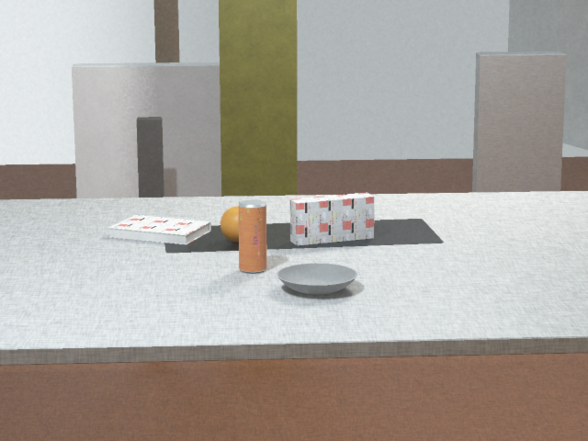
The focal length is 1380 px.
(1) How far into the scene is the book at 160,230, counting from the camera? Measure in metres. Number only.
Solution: 2.88
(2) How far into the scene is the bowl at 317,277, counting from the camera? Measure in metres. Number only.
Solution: 2.58
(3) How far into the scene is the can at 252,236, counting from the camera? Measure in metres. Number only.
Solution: 2.61
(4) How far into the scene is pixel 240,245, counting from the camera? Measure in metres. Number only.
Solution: 2.63
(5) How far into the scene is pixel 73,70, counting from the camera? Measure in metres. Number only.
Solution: 4.79
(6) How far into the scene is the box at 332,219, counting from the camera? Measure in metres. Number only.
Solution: 2.84
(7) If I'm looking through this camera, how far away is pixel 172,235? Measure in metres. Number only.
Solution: 2.85
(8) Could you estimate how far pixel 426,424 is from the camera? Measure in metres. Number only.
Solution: 3.80
